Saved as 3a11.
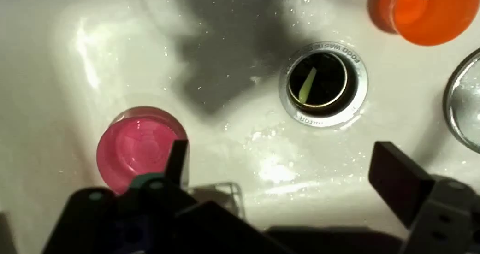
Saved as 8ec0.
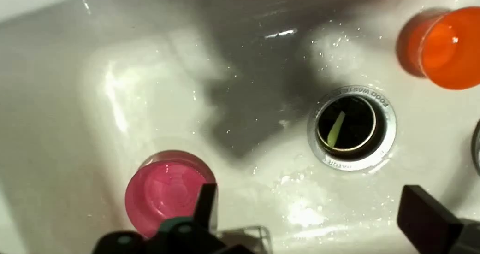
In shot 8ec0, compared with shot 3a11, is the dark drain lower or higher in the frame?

lower

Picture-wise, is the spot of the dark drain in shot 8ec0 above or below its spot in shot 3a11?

below

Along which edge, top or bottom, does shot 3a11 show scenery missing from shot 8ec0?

bottom

